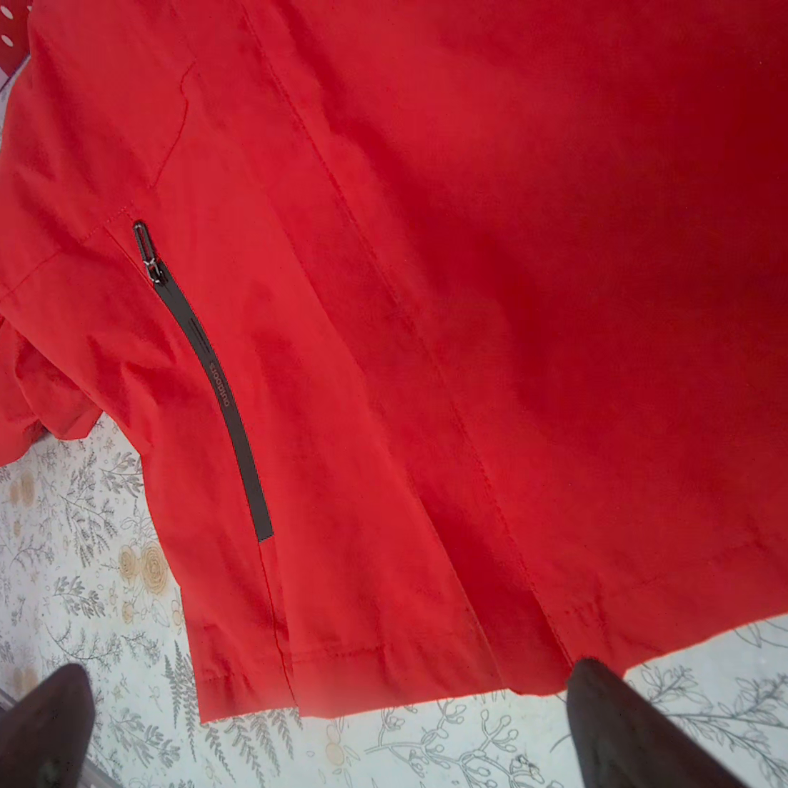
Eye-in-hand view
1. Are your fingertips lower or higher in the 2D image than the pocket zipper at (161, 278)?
Lower
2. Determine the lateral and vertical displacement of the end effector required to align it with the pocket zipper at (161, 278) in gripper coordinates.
11.2 centimetres left and 2.6 centimetres up
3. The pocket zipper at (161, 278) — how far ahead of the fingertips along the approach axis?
25.8 centimetres
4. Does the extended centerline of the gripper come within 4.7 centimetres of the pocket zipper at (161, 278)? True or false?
False
